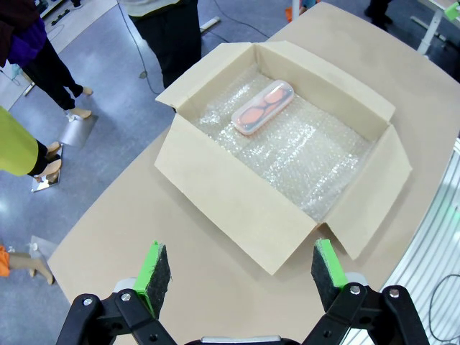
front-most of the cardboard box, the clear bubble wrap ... The cardboard box
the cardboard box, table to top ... 105 millimetres
